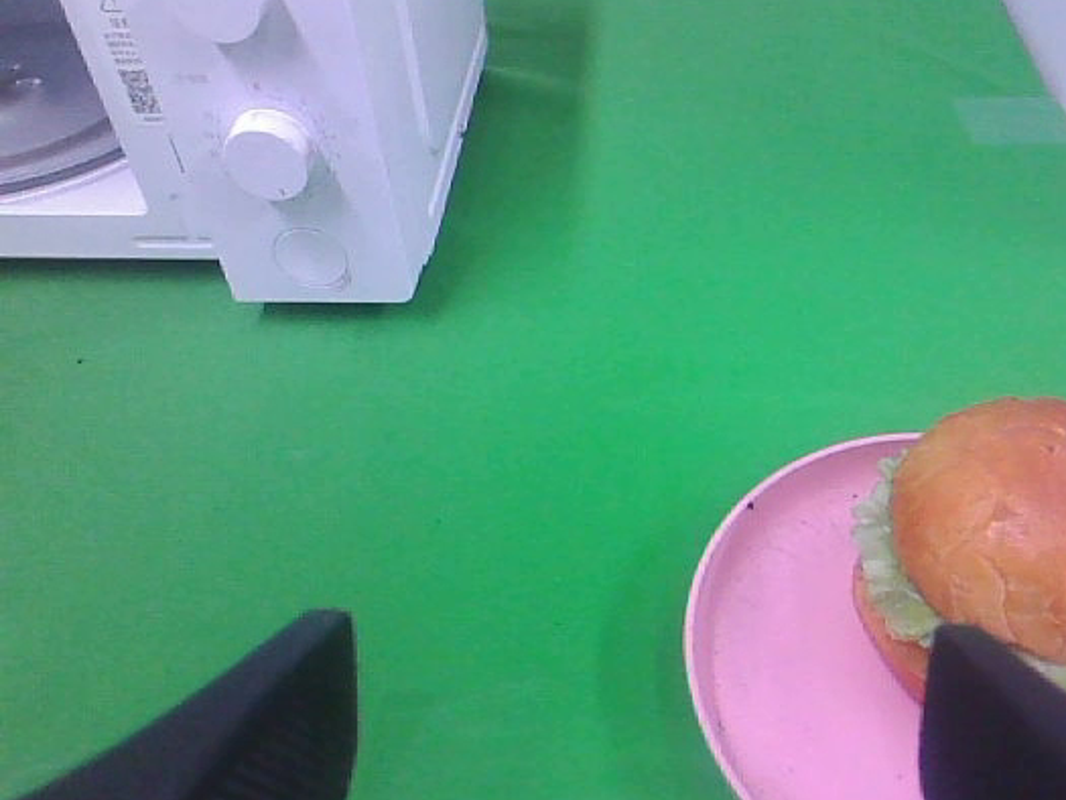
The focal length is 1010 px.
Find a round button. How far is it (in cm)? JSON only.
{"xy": [309, 256], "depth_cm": 49.6}
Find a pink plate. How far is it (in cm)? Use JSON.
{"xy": [809, 723], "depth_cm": 37.3}
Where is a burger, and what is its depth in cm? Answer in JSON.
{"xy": [1040, 522], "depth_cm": 31.9}
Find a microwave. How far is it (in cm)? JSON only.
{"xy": [264, 124], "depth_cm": 43.4}
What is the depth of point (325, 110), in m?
0.439
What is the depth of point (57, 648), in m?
0.401
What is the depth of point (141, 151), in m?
0.456
